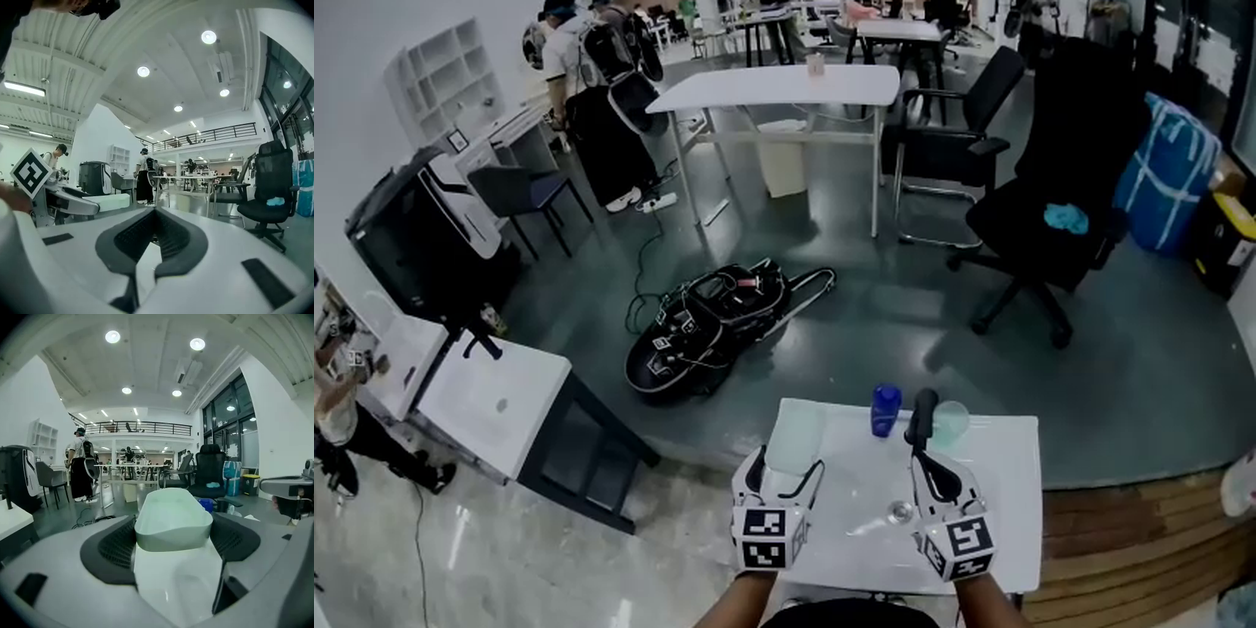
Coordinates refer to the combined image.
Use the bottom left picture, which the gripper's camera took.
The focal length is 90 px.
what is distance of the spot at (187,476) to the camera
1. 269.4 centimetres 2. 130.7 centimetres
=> 2
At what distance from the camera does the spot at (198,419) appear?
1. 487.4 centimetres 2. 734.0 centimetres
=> 1
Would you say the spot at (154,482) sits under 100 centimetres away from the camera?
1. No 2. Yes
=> 1
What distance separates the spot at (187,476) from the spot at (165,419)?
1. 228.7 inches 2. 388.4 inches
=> 1
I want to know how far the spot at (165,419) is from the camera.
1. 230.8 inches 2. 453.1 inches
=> 1
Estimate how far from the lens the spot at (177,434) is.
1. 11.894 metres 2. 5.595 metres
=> 2
